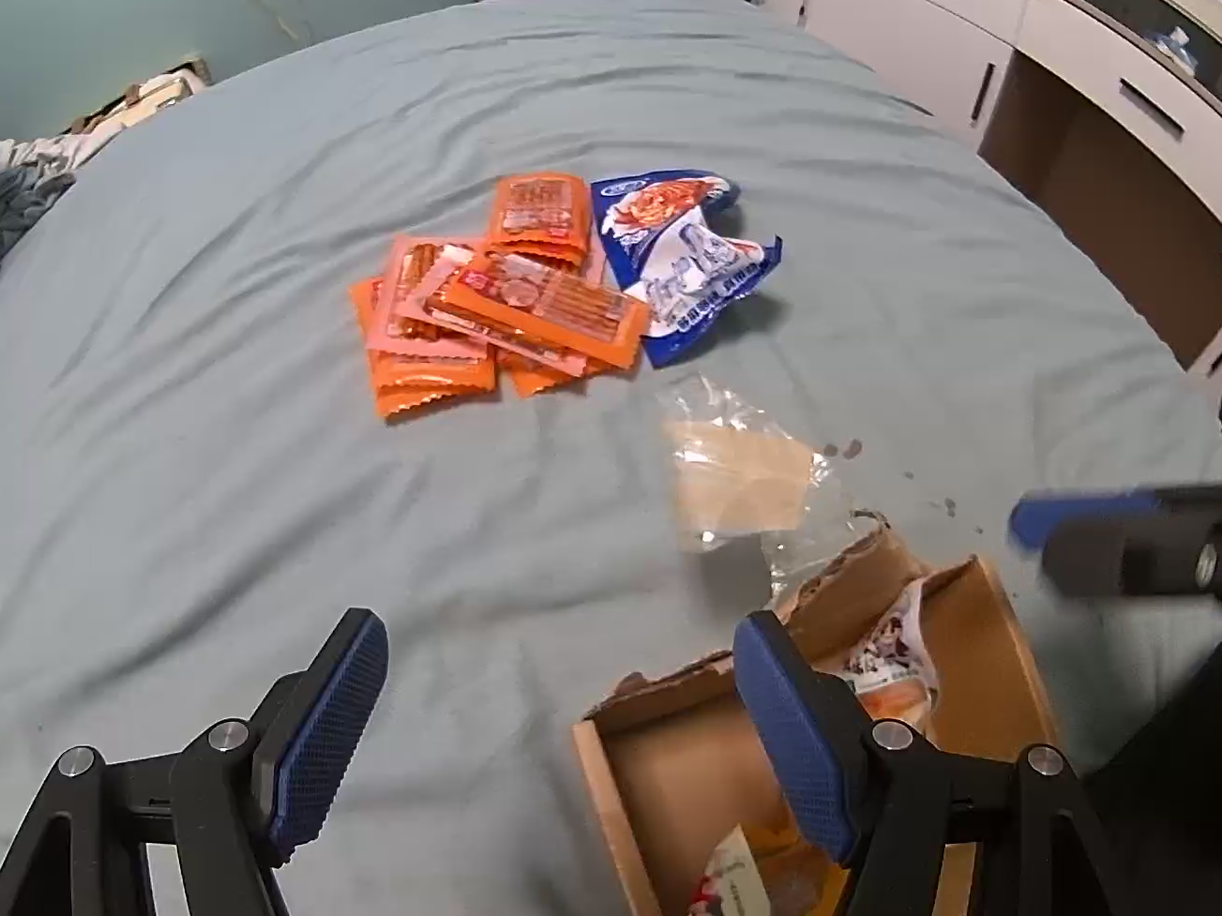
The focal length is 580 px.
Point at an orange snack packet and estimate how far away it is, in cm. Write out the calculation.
Pixel: (546, 304)
Edges: (456, 273), (640, 335)
Size in pixels = √((640 - 456)² + (335 - 273)²) = 194 px
Actual size ≈ 11.1 cm
Distance from the camera = focal length · actual size / size in pixels = 580 · 11.1 / 194 = 33.2 cm
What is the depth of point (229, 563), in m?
0.262
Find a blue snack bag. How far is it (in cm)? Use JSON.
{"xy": [665, 253], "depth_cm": 33.0}
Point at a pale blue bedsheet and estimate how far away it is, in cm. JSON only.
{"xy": [159, 481], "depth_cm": 29.0}
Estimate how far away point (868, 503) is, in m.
0.270
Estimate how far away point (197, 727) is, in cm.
21.8
